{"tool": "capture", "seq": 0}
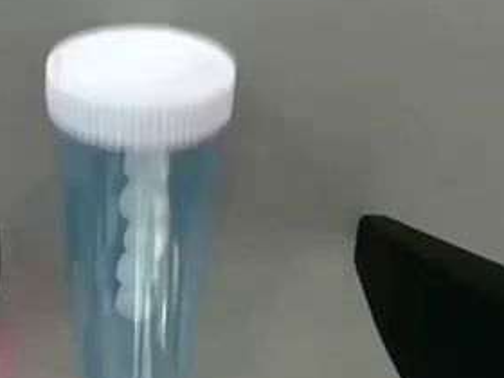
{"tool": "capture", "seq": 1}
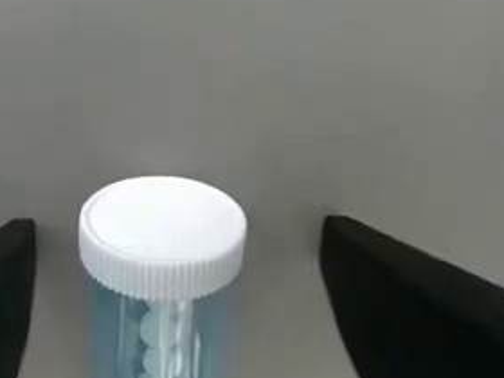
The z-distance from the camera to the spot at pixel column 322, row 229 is 4.4 in.
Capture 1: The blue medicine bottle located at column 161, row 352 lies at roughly 4.0 in from the camera.
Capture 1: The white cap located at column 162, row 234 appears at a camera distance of 3.4 in.
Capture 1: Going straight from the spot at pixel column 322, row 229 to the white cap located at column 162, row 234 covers 1.4 in.
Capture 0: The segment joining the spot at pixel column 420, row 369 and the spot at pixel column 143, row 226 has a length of 1.9 in.
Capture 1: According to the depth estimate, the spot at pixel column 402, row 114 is 3.9 in from the camera.
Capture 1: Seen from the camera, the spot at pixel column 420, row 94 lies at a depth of 3.9 in.
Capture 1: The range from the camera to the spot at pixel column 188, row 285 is 3.3 in.
